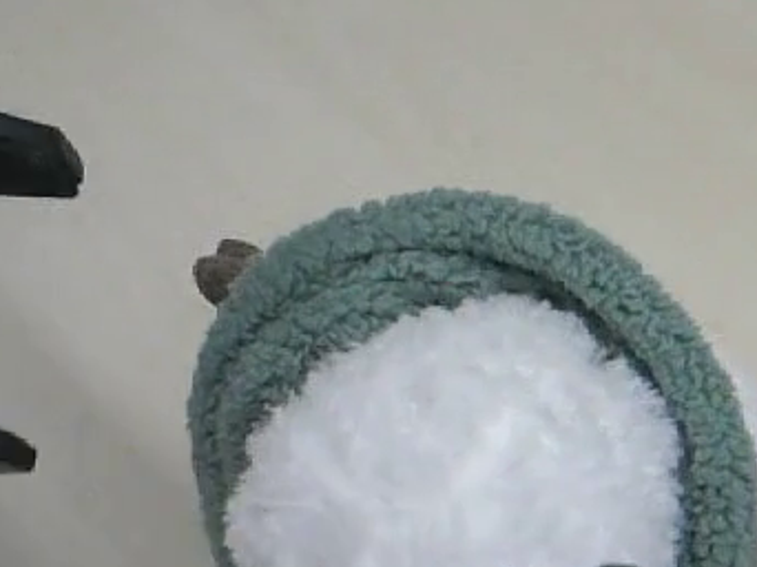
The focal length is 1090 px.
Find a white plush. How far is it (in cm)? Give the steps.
Pixel: (457, 452)
Edges: (229, 508), (676, 519)
Apparent size = √((676 - 229)² + (519 - 508)²) = 447 px
Real size ≈ 9.9 cm
Depth = focal length × real size / apparent size = 1090 × 9.9 / 447 = 24.1 cm
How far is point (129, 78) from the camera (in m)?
0.50
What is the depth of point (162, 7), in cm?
52.2
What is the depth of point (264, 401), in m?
0.26
